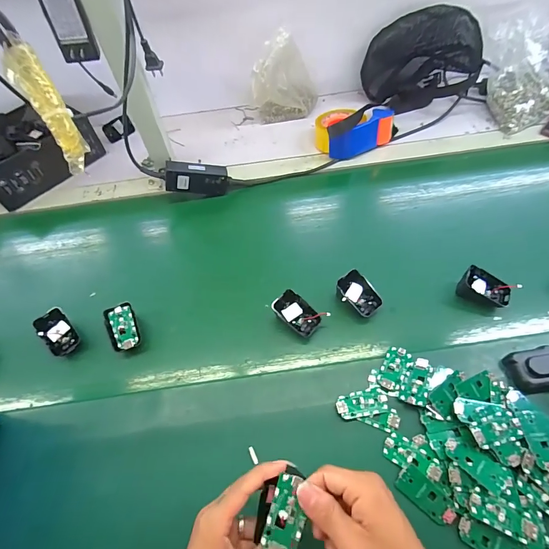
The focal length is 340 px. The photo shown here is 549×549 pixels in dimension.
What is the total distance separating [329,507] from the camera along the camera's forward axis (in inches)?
10.75

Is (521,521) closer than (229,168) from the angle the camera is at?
Yes

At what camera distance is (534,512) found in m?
0.36

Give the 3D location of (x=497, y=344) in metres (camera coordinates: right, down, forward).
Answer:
(0.310, 0.098, 0.468)

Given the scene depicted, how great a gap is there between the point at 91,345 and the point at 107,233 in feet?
0.72

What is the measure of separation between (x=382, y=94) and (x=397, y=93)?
3.7 centimetres

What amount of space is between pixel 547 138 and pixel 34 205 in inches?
42.89

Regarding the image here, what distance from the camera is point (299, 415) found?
0.43m

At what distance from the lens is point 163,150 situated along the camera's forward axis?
617 mm

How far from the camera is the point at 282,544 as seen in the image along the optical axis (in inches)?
11.00

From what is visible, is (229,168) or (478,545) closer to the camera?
(478,545)

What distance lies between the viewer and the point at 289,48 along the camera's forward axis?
2.388 ft

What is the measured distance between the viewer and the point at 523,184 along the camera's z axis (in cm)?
65.1

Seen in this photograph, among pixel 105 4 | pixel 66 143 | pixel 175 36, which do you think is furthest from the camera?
pixel 175 36

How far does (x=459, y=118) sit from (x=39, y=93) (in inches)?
33.24

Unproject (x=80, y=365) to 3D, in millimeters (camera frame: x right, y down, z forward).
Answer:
(-299, 141, 519)

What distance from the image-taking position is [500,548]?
13.87 inches

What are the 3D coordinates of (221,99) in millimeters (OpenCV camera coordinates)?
(-138, -460, 885)

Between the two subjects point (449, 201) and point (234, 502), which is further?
point (449, 201)

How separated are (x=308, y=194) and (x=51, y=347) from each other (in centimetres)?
51.2

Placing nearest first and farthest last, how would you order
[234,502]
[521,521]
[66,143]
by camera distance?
[66,143] → [234,502] → [521,521]

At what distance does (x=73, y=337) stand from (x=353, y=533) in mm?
456

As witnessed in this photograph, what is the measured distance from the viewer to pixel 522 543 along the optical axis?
1.137 feet
